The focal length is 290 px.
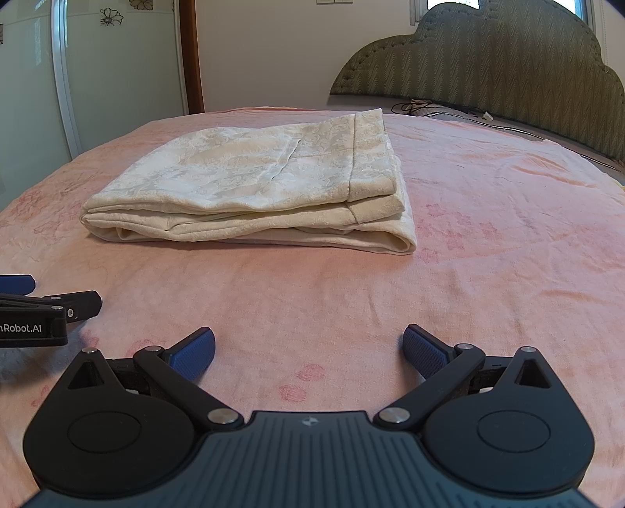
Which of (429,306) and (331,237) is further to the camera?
(331,237)

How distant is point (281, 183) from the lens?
0.760ft

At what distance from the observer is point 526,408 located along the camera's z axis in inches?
1.91

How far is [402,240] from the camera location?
0.206 meters

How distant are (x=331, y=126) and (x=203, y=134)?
0.169 m

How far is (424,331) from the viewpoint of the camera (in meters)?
0.120

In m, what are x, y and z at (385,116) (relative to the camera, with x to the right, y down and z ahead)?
(0.175, -0.342, 0.609)

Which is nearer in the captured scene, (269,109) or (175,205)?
(175,205)

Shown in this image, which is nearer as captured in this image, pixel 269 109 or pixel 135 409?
pixel 135 409

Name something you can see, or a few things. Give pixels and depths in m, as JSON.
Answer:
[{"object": "bed cover", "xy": [488, 235], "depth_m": 0.218}]

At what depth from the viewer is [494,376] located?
7.6cm

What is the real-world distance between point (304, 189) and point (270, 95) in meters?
1.401

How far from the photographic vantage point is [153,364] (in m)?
0.074

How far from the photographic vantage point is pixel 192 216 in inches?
8.18

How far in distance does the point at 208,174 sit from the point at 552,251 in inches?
13.08

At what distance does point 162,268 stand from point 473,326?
208 mm

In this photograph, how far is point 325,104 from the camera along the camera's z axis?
131.4cm

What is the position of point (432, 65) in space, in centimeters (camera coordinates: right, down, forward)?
(56.2, -91.4, 103.9)
